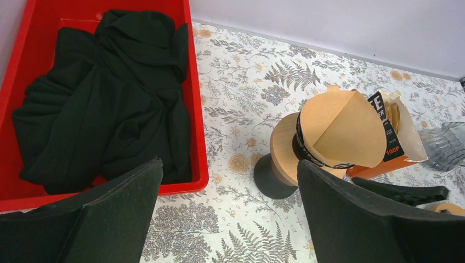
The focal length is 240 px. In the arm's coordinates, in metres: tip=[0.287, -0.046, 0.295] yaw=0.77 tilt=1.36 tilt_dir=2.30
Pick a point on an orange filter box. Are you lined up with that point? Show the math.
Orange filter box: pixel (410, 147)
Going straight down, the gripper lands at: (195, 222)
Offset right in the image ≈ 0.374 m
Offset up in the image ≈ 0.127 m
Image right, in the arm's axes = (cos(yaw), sin(yaw)) = (cos(0.77), sin(0.77)) = (0.718, 0.696)
Image up, in the arm's axes = (-sin(yaw), cos(yaw)) = (-0.696, 0.718)
Move = offset right * image right + offset up * image up = 0.374 * (0.718, 0.696) + 0.127 * (-0.696, 0.718) = (0.180, 0.351) m
New position = tip + move = (0.287, -0.046) + (0.180, 0.351) = (0.467, 0.305) m
Distance to move = sqrt(0.180^2 + 0.351^2) = 0.394 m
Lined up (within 0.02 m)? 0.394 >= 0.02, so no
